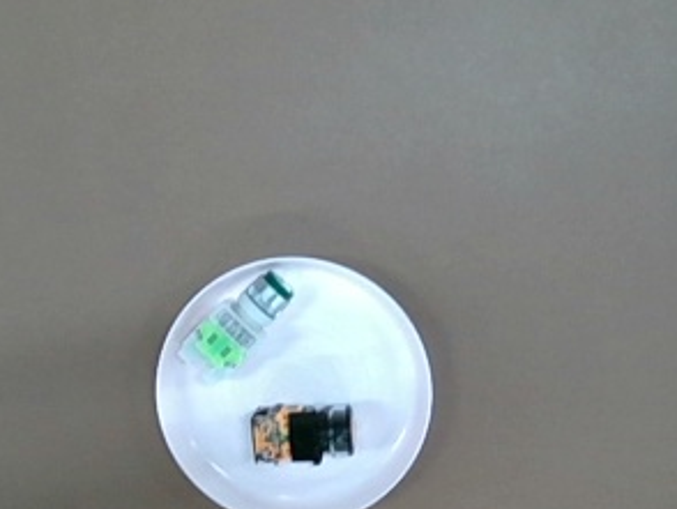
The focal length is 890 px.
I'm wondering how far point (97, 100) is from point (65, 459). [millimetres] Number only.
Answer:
245
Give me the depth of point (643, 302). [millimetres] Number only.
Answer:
593
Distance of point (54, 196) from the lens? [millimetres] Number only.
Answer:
601
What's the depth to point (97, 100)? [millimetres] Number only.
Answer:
595
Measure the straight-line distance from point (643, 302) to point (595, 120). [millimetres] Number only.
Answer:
124
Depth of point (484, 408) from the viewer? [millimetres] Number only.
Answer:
602
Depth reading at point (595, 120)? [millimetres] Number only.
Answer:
585
